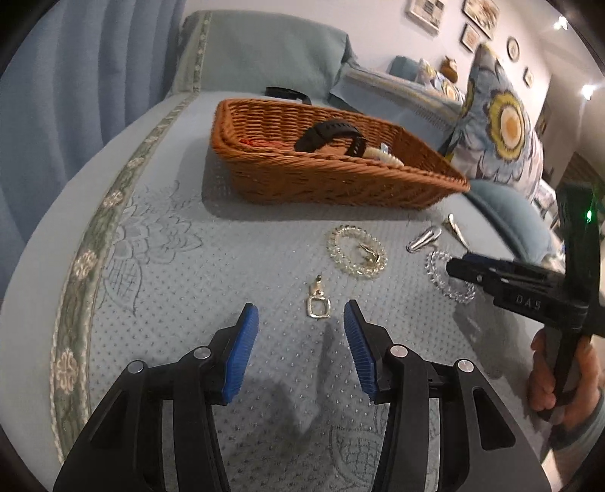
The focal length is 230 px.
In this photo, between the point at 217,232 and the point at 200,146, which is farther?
the point at 200,146

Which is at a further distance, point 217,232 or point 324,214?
point 324,214

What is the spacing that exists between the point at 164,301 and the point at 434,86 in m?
1.52

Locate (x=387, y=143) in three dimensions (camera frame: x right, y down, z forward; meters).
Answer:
(0.142, -0.178, 0.340)

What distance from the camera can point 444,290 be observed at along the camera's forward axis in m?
0.18

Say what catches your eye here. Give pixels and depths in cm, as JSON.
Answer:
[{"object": "pale blue quilted bedspread", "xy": [235, 261], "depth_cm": 15.5}, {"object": "black watch", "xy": [329, 134], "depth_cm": 17.9}, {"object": "small gold square-drop earring", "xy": [318, 303], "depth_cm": 14.6}]

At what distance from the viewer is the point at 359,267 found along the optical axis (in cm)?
17.4

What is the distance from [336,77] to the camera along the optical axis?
0.91 m

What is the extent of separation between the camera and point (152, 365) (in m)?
0.09

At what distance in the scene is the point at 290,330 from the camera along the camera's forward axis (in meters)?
0.13

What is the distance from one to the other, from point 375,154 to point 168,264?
0.848ft

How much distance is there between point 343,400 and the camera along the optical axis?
0.342 feet

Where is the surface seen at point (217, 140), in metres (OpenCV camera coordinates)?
(-0.061, -0.078, 0.147)

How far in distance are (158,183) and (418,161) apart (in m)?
0.34

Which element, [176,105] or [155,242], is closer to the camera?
[155,242]

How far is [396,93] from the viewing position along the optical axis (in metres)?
0.62

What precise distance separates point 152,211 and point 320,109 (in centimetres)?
25.9

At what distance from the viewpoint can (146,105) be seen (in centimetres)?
54.8
